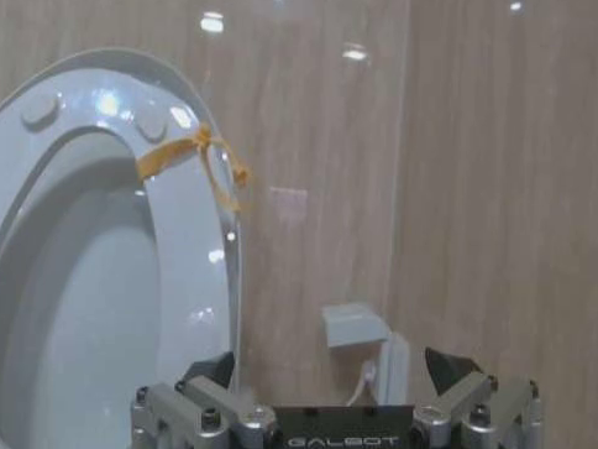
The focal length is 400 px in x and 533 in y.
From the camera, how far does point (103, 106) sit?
0.502 metres

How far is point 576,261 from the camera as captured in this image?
33.0cm

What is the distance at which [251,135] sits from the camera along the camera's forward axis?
83.6 centimetres

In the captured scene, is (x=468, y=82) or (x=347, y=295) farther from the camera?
(x=347, y=295)

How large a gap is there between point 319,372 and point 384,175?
13.41 inches

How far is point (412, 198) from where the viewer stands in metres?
0.744

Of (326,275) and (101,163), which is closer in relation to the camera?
(101,163)

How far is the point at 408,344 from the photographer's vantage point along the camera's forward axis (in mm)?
676

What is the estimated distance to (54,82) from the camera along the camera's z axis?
0.500 m

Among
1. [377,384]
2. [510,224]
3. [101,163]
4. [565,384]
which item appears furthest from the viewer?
[377,384]

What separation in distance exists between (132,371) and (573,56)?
0.572 metres

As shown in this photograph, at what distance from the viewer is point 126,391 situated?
20.82 inches

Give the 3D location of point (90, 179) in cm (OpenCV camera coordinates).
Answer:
(-27.8, -4.5, 54.5)

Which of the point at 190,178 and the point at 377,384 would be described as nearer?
the point at 190,178

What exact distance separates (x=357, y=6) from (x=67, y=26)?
585 millimetres

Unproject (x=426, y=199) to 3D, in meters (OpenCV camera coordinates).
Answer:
(0.221, -0.032, 0.676)

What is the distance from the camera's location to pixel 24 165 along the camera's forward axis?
0.483 meters

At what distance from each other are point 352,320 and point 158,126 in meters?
0.405

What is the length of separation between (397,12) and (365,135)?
214 mm

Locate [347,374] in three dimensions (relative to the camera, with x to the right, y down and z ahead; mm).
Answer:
(102, 231, 813)

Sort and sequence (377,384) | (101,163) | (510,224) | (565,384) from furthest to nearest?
(377,384), (101,163), (510,224), (565,384)

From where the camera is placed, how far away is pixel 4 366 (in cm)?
49.5

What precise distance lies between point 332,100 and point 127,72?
0.410m
